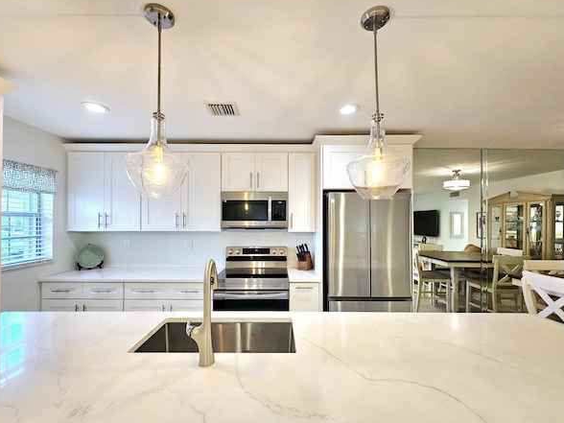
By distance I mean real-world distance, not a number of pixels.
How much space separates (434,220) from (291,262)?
199 centimetres

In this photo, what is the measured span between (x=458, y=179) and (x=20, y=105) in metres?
4.44

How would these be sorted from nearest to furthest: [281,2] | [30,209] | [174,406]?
[174,406], [281,2], [30,209]

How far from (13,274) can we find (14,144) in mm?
1127

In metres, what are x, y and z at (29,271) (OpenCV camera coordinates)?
(-2.31, 0.55, 2.51)

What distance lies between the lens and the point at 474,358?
3.28ft

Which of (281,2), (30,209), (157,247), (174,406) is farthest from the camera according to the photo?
(157,247)

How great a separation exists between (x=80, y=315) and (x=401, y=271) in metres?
2.41

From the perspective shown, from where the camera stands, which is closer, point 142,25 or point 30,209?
point 142,25

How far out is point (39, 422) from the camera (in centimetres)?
66

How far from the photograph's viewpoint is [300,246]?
3.22 meters

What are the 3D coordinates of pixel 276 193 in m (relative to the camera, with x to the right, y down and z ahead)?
(-0.06, -0.19, 2.95)

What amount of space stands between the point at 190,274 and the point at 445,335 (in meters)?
2.32

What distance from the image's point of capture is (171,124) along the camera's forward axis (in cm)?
251

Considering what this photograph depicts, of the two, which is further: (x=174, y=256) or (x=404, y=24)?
(x=174, y=256)

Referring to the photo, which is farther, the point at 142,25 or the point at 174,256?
the point at 174,256

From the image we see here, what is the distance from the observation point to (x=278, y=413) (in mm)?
707

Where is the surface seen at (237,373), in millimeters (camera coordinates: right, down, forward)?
(-146, 528, 891)

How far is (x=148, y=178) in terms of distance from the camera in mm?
1232

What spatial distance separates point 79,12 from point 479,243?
429 centimetres

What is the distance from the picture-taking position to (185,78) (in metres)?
1.70

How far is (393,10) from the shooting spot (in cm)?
117

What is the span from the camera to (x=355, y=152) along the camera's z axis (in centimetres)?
270
